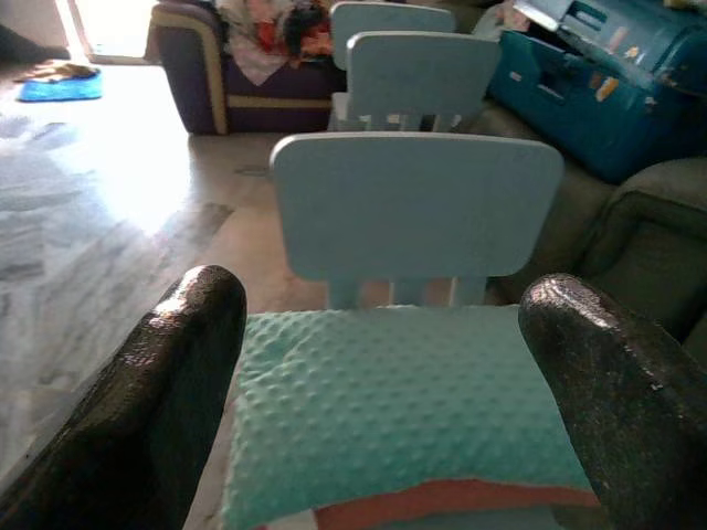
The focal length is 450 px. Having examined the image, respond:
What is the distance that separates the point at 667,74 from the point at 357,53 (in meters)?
0.58

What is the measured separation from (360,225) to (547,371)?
18.78 inches

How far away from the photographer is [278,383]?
0.48 meters

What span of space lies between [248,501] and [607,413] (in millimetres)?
435

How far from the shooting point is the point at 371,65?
985 mm

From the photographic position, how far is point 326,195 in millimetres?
536

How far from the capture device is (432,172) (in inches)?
21.63

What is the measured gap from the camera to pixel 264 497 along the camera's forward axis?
1.399ft

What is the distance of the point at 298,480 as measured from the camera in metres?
0.43

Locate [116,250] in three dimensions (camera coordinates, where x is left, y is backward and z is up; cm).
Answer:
(71.2, -131.2, 3.5)

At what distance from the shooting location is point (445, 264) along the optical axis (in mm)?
620

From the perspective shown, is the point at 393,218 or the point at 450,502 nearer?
the point at 450,502

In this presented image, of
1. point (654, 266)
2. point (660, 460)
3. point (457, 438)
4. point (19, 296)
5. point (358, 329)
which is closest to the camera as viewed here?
point (660, 460)

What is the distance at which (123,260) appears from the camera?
4.197ft

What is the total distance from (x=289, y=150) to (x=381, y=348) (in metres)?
0.25

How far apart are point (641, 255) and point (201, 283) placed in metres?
0.91

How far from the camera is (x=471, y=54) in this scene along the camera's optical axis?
3.379 feet

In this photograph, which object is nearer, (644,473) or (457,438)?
(644,473)

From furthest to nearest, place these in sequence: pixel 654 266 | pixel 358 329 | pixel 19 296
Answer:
pixel 19 296 > pixel 654 266 > pixel 358 329

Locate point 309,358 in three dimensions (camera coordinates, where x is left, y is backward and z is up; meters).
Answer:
(0.053, -0.499, -0.108)

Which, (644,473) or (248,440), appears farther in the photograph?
(248,440)

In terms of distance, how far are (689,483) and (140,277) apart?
133.4cm

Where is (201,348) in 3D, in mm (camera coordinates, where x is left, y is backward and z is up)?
(27, -76, -15)
